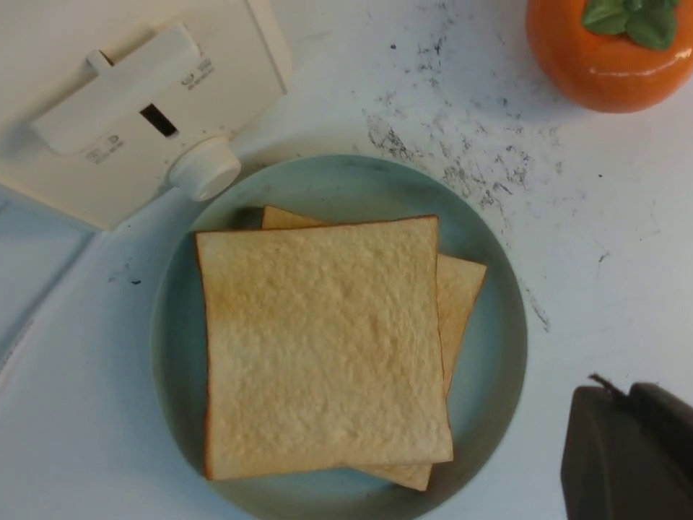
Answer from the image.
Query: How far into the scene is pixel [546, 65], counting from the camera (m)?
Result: 0.308 m.
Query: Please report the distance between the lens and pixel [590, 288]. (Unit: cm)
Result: 35.5 cm.
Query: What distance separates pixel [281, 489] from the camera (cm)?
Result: 30.3 cm.
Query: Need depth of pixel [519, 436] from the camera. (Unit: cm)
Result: 34.4 cm.
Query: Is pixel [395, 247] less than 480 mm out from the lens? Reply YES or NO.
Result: YES.
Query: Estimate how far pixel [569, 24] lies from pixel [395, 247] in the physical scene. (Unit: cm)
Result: 12.5 cm.
